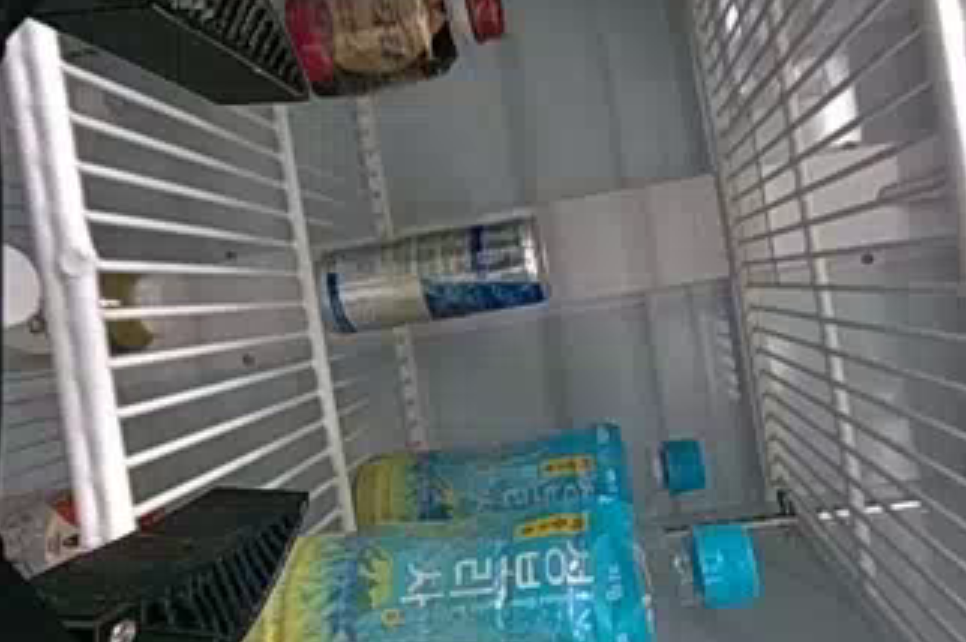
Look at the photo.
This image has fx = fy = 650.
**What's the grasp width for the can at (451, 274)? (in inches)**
1.9 inches

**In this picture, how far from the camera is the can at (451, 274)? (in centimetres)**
37.0 centimetres

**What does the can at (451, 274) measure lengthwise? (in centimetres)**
12.8 centimetres

